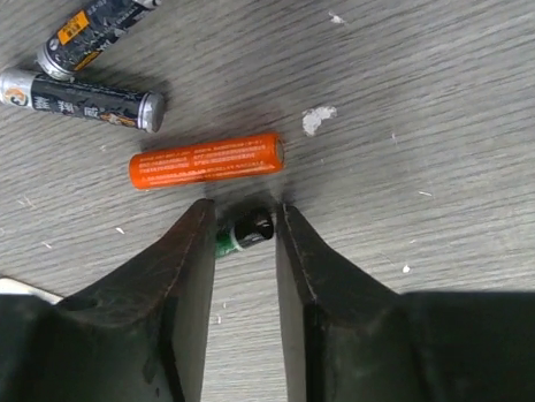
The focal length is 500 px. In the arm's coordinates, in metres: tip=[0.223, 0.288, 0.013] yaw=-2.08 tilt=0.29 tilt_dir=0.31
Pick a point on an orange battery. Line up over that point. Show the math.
Orange battery: pixel (236, 158)
Where the gripper would land: (245, 215)
Gap right in the picture ~ 0.000 m
Gap up in the picture ~ 0.027 m
Picture right, in the arm's axes = (cos(yaw), sin(yaw)) = (cos(-2.08), sin(-2.08)) = (-0.487, -0.873)
Picture up, in the arm's axes = (-sin(yaw), cos(yaw)) = (0.873, -0.487)
Move = gap right * picture right + gap up * picture up = 0.000 * (-0.487, -0.873) + 0.027 * (0.873, -0.487) = (0.024, -0.013) m
Goal = tip + move = (0.223, 0.288) + (0.024, -0.013) = (0.247, 0.275) m
Distance to move = sqrt(0.024**2 + (-0.013)**2) = 0.027 m
Lined up before the move (within 0.02 m)? 0.027 >= 0.02, so no
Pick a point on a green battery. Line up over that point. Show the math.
Green battery: pixel (250, 228)
Where the gripper would land: (245, 215)
Gap right in the picture ~ 0.002 m
Gap up in the picture ~ -0.003 m
Picture right, in the arm's axes = (cos(yaw), sin(yaw)) = (cos(-2.08), sin(-2.08)) = (-0.487, -0.873)
Picture up, in the arm's axes = (-sin(yaw), cos(yaw)) = (0.873, -0.487)
Move = gap right * picture right + gap up * picture up = 0.002 * (-0.487, -0.873) + (-0.003) * (0.873, -0.487) = (-0.004, 0.000) m
Goal = tip + move = (0.223, 0.288) + (-0.004, 0.000) = (0.219, 0.288) m
Distance to move = sqrt((-0.004)**2 + 0.000**2) = 0.004 m
Lined up before the move (within 0.02 m)? 0.004 < 0.02, so yes
